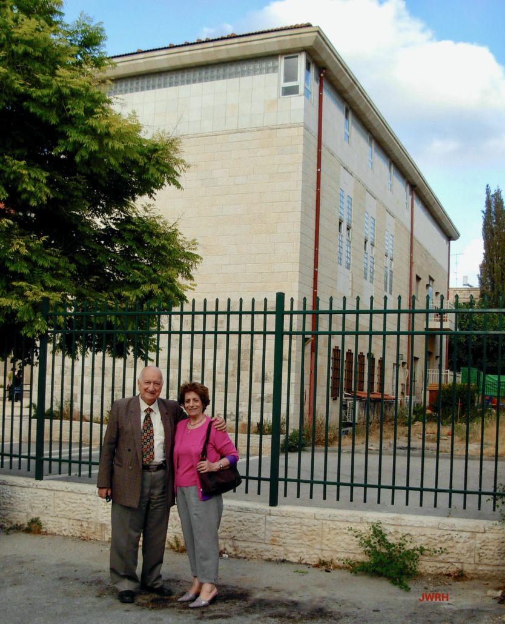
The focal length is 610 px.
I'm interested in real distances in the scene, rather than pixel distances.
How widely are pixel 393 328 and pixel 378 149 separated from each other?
731 centimetres

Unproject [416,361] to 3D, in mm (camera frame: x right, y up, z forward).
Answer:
(8090, -2467, 30281)

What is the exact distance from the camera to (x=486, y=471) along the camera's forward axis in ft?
36.7

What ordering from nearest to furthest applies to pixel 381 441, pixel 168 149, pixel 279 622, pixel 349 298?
pixel 279 622
pixel 381 441
pixel 168 149
pixel 349 298

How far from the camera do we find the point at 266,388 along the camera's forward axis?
1619 cm

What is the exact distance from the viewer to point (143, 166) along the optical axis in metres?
9.52

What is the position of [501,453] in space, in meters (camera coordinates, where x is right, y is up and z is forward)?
(5.56, -3.16, 13.69)

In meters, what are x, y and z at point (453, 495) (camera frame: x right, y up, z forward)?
(2.77, -2.52, 8.44)

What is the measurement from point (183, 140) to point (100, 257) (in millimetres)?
10077

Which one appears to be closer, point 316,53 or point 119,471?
point 119,471

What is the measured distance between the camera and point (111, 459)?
4941 mm

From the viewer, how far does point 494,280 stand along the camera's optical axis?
145 ft

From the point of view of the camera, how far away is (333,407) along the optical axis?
19.8 meters

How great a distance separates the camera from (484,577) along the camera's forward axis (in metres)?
5.27

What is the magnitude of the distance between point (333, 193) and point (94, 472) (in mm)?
12834

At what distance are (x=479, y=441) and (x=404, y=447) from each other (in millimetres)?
3360

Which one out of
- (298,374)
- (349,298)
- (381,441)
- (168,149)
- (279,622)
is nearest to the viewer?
(279,622)

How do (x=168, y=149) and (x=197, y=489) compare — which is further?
(x=168, y=149)

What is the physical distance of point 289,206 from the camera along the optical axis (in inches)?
671

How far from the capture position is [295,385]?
16906mm

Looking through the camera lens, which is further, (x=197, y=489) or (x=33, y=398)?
(x=33, y=398)

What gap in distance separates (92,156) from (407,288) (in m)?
22.6

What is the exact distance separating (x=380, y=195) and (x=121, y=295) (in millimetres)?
17550
